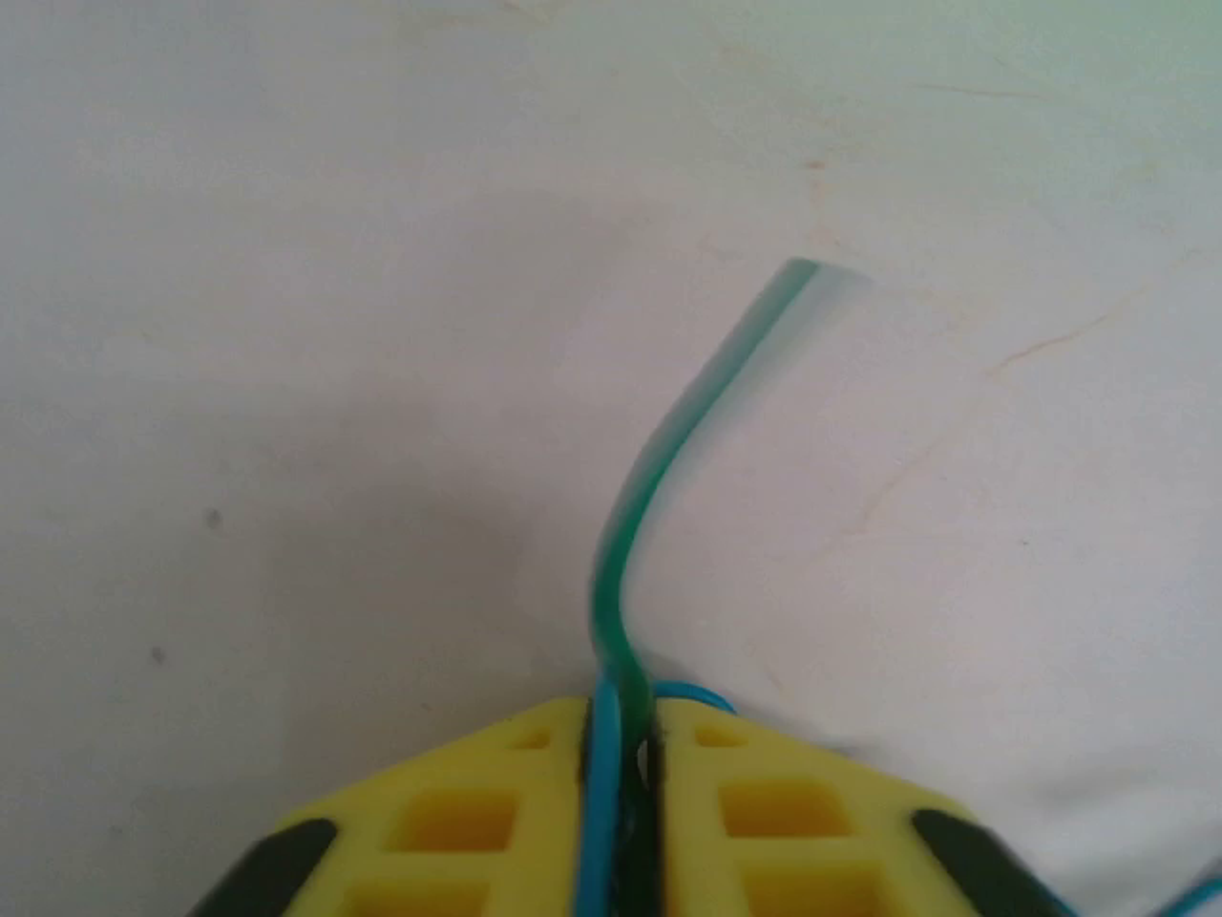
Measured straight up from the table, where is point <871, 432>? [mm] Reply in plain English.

It's 0 mm up.

